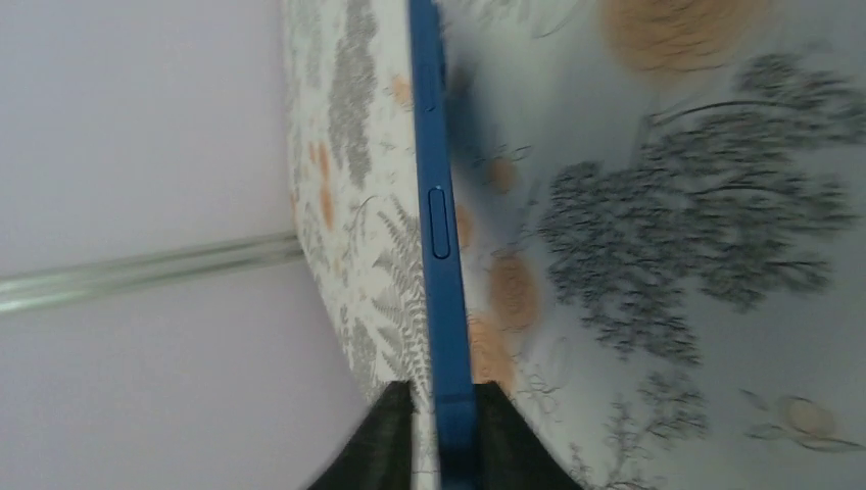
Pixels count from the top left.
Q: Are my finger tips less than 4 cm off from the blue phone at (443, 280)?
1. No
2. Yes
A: 2. Yes
